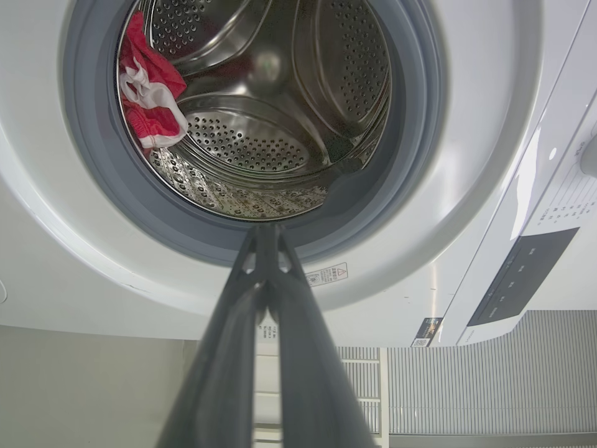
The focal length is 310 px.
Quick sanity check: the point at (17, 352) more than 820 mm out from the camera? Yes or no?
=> no
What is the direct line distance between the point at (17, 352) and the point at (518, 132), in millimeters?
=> Looks like 860 mm.
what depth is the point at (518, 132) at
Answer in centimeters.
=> Roughly 27.8 cm.
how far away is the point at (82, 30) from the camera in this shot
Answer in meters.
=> It's about 0.229 m away.
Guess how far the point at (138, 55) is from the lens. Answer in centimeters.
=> Roughly 31.9 cm.
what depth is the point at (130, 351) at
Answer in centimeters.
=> Its depth is about 101.1 cm.
